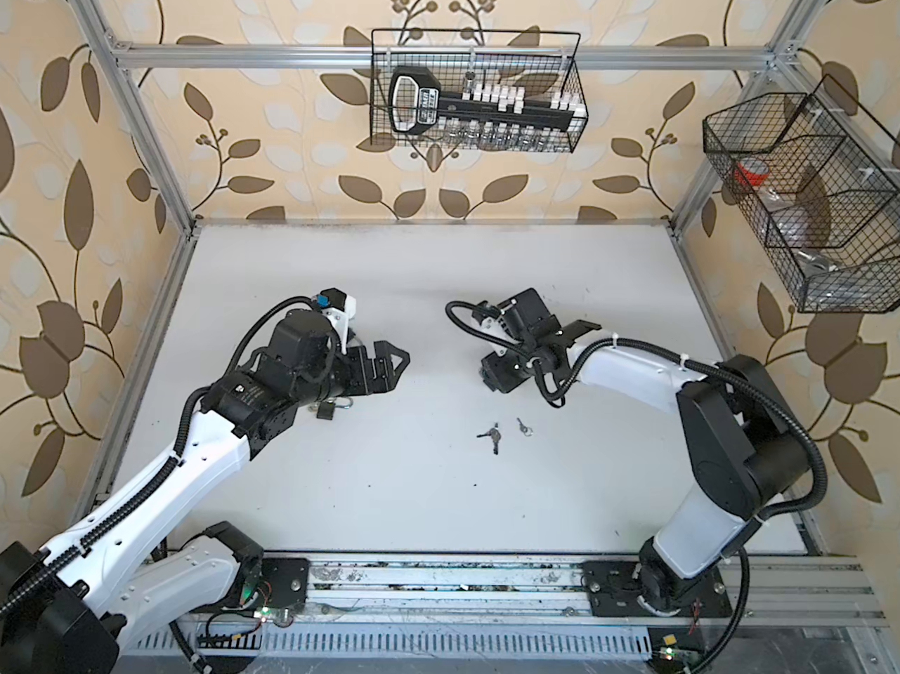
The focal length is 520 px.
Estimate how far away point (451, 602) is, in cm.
74.3
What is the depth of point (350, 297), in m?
0.729
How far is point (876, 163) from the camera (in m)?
0.719
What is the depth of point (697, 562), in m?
0.604
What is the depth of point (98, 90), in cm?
94.2
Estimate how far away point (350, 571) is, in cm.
77.0
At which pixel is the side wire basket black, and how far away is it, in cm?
(849, 223), 74.3 cm
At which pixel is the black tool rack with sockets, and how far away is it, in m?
(483, 115), 0.867 m
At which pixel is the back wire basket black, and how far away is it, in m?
(432, 90), 0.840 m
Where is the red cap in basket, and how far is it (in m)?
(751, 171), 0.893 m
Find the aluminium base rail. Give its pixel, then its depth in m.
(403, 589), 0.760 m
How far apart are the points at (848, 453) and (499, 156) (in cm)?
79.2
